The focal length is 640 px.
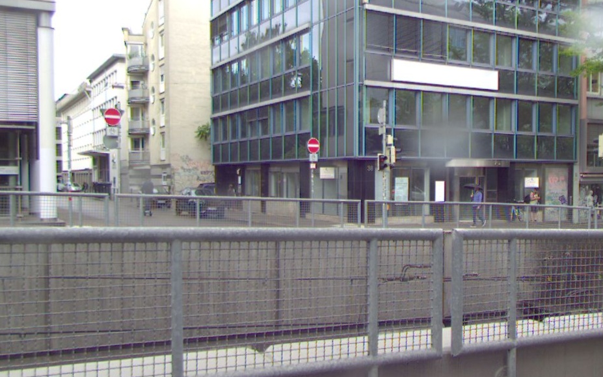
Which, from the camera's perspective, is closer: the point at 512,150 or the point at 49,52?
the point at 49,52

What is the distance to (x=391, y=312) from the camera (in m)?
13.1

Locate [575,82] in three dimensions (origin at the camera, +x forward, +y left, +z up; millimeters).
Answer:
(34661, -14993, 5569)

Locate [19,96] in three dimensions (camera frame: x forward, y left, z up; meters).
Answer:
(20.91, 9.02, 2.82)

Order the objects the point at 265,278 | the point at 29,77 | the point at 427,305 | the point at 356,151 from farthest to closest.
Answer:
the point at 356,151 > the point at 29,77 > the point at 427,305 > the point at 265,278

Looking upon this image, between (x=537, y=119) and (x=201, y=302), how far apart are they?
30.1 m

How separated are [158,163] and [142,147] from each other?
12.6 ft

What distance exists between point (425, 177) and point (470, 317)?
16320mm

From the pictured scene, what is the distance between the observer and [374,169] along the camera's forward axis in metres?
28.7

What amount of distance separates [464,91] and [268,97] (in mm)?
10346

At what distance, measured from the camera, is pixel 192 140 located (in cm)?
5439

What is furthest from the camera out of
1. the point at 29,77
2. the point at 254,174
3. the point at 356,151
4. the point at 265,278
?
the point at 254,174

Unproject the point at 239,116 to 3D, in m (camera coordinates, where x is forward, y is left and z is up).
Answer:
(44.08, 4.24, 4.70)

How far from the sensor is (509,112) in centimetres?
3201

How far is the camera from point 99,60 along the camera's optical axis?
76.9 metres

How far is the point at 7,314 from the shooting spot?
9729 mm

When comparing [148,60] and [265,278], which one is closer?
[265,278]

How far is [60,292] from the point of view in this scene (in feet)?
33.1

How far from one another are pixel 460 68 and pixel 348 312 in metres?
20.0

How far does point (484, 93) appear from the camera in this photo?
1225 inches

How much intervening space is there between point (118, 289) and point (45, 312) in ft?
3.66

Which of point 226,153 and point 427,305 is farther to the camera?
point 226,153

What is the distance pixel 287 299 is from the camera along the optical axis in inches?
473
